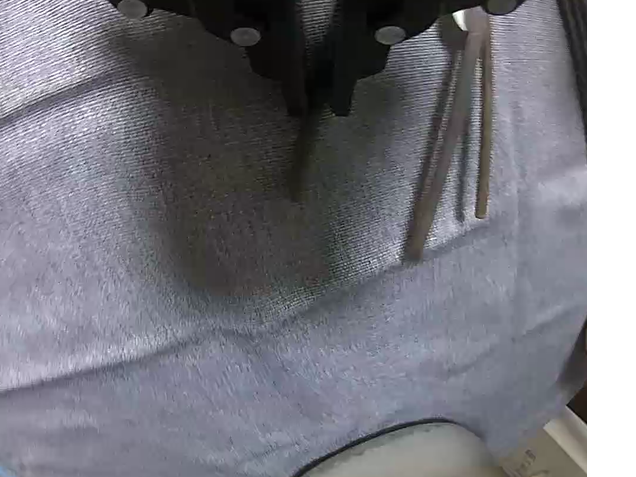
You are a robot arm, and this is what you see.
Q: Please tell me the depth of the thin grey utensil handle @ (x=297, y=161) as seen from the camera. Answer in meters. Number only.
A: 0.131
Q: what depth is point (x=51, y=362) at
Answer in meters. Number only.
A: 0.142
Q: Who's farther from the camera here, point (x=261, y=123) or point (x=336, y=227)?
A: point (x=336, y=227)
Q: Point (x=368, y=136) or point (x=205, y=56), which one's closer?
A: point (x=205, y=56)
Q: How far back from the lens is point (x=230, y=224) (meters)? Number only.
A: 0.135
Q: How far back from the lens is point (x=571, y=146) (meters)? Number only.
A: 0.163
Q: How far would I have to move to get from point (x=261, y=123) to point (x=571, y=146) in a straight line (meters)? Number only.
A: 0.180
